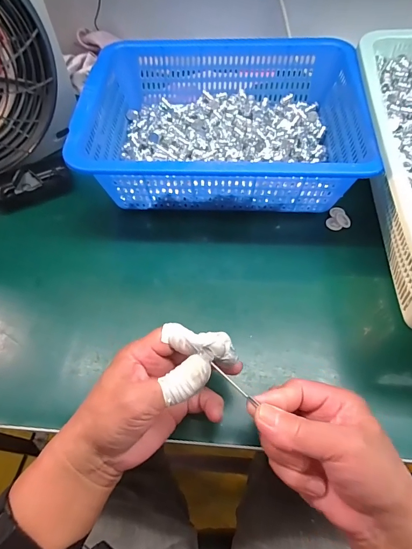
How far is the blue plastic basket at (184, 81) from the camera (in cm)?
45.4
